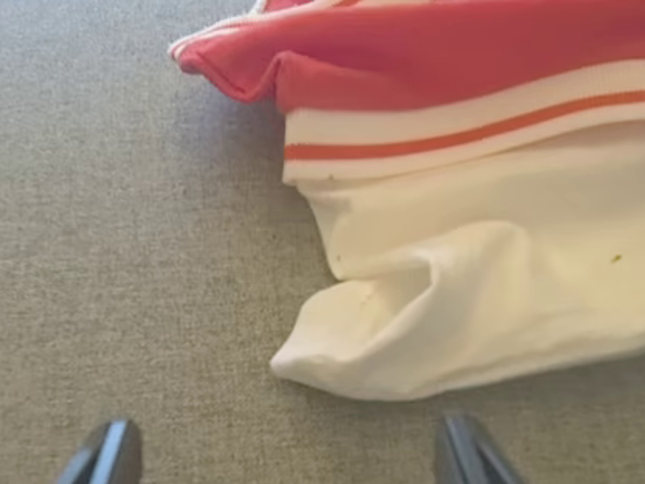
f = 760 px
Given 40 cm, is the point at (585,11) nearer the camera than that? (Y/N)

Y

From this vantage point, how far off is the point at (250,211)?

Approx. 20.2 cm

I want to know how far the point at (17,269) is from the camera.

Approx. 18.4 cm

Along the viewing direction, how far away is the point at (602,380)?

Approx. 17.1 cm

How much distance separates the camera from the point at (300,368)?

Approx. 15.8 cm

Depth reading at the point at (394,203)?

Approx. 18.0 cm

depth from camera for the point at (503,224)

Approx. 17.4 cm

